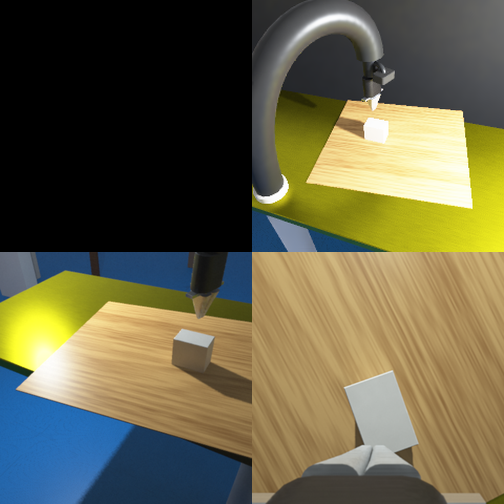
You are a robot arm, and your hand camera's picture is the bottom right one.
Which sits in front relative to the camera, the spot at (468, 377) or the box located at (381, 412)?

the box located at (381, 412)

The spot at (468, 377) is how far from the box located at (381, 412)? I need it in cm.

approx. 12.5 cm

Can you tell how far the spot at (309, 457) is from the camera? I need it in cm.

approx. 24.2 cm

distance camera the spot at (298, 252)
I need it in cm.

approx. 23.9 cm

